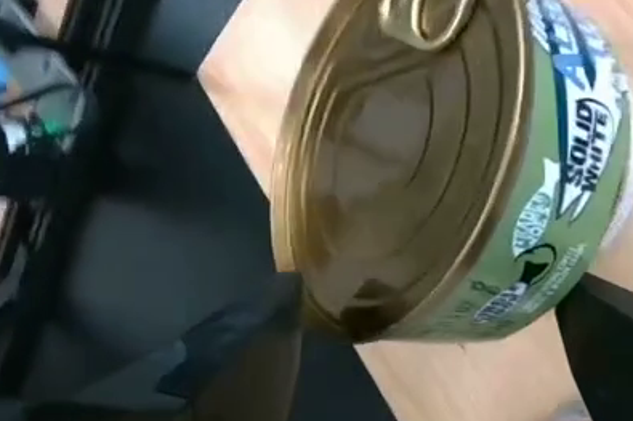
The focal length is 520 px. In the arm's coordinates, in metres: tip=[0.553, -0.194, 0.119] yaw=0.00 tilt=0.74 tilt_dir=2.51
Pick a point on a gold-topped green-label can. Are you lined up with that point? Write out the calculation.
Gold-topped green-label can: pixel (459, 138)
Where the gripper would land if lowered straight down: (438, 292)
Offset right in the image ≈ 0.017 m
Offset up in the image ≈ 0.028 m
Image right, in the arm's axes = (cos(yaw), sin(yaw)) = (cos(0.00), sin(0.00)) = (1.000, 0.000)
Image up, in the arm's axes = (-sin(yaw), cos(yaw)) = (0.000, 1.000)
Move = offset right × image right + offset up × image up = 0.017 × (1.000, 0.000) + 0.028 × (0.000, 1.000) = (0.017, 0.028) m
Goal = tip + move = (0.553, -0.194) + (0.017, 0.028) = (0.570, -0.166) m
Distance to move = √(0.017² + 0.028²) = 0.033 m
Lined up (within 0.02 m)? 0.033 ≥ 0.02, so no
